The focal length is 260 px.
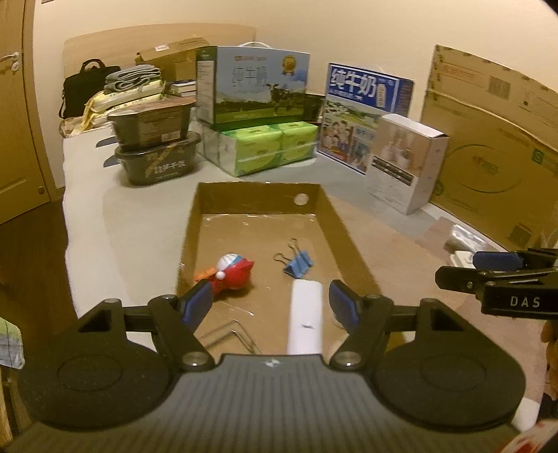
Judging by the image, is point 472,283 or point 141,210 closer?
point 472,283

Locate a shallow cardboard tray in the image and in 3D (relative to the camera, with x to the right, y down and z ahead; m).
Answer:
(324, 216), at (0.086, -0.006, 0.425)

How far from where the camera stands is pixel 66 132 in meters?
0.923

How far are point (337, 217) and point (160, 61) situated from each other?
1.261 m

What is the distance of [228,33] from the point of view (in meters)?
1.427

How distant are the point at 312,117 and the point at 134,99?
0.756 meters

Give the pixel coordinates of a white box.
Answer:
[404,160]

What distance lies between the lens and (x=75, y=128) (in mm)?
905

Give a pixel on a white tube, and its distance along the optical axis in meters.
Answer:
[307,315], 0.284 meters

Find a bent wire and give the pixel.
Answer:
(230, 332)

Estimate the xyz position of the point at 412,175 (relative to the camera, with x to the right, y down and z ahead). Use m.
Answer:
(0.284, -0.090, 0.466)

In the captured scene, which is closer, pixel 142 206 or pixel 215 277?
pixel 215 277

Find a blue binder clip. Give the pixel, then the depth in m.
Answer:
[296, 262], 0.347 m

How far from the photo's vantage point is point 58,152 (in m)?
1.128

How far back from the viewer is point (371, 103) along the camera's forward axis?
0.560m

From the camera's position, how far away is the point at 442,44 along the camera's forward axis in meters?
0.765

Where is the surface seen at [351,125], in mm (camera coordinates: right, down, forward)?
(207, -249, 631)

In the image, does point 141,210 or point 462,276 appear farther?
point 141,210

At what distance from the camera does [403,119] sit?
19.03 inches

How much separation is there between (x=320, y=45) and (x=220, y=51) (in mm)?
1143

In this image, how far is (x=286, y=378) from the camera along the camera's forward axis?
53mm

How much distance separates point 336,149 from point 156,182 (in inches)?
18.96
